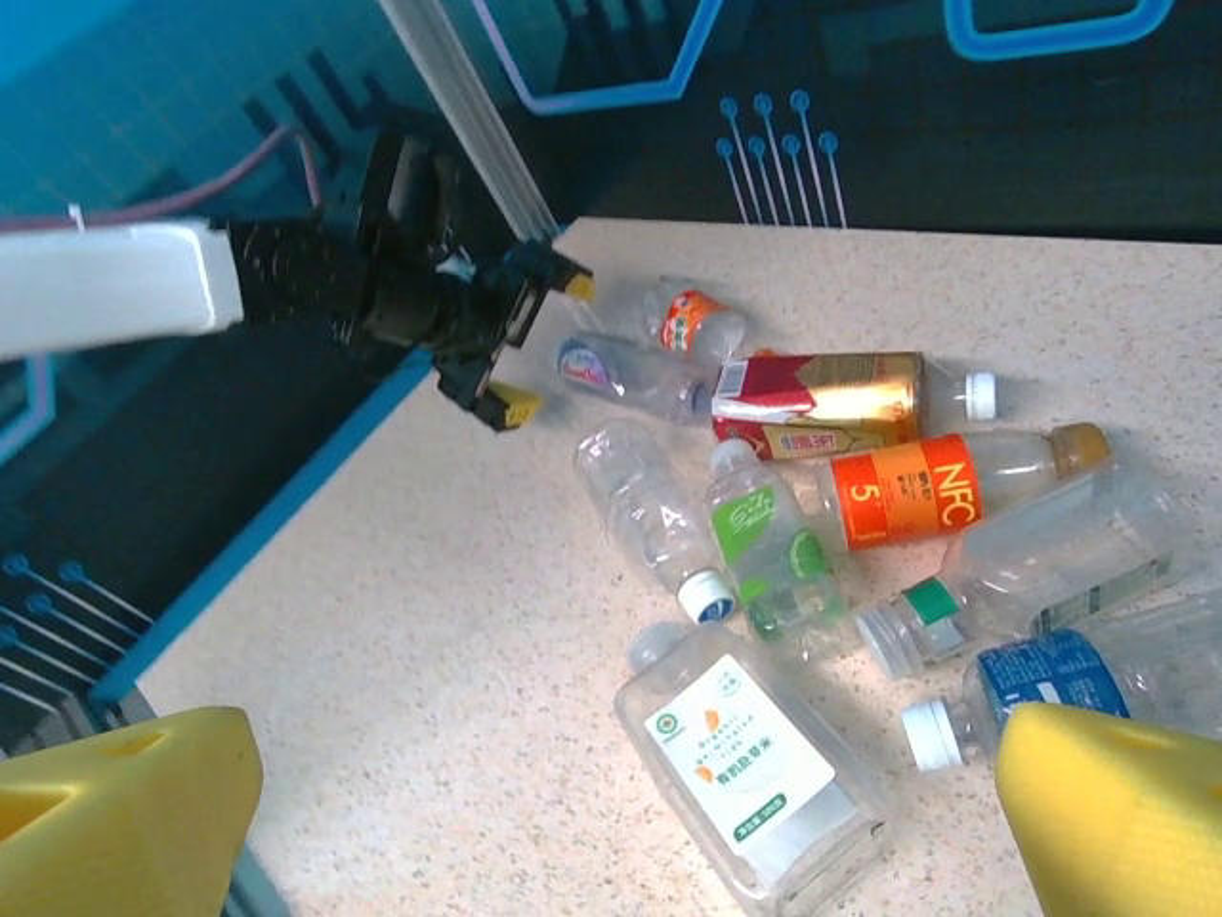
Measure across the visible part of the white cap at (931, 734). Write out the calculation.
True size: about 3.0 cm
Edges: (921, 703), (942, 768)
Apparent size = sqrt((942 - 921)^2 + (768 - 703)^2) = 68 px
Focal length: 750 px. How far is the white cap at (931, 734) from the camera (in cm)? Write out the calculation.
Distance = focal length * true size / apparent size = 750 * 3.0 / 68 = 33.1 cm
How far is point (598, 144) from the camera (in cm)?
81.9
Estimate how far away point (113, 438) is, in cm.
69.7
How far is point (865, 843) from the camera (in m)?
0.338
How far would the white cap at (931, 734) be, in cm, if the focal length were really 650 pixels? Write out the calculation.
Distance = focal length * true size / apparent size = 650 * 3.0 / 68 = 28.7 cm
